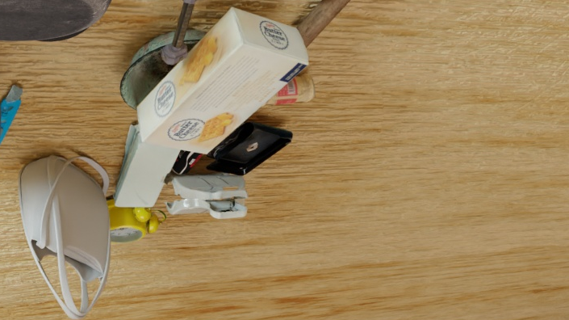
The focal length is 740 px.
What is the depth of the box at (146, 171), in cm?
110.9
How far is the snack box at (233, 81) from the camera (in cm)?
88.9
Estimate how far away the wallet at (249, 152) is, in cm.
111.8
